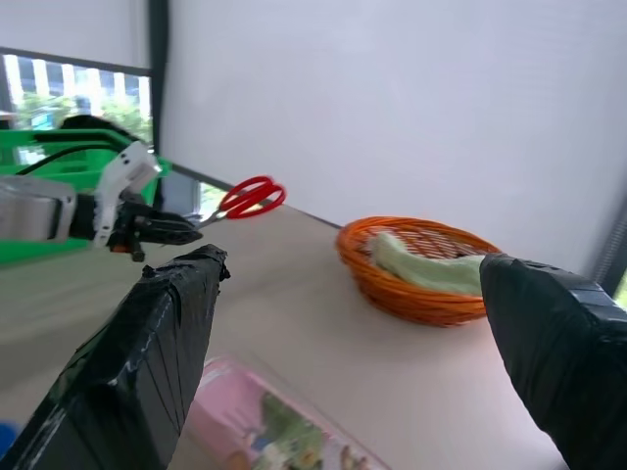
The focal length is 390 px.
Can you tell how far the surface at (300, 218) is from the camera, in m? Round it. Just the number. 0.85
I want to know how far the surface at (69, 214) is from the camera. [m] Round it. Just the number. 0.35
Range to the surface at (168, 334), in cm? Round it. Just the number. 7
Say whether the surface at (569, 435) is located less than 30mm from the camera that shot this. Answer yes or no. no
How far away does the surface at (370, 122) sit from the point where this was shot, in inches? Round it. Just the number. 32
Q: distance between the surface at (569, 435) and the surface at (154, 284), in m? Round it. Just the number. 0.08
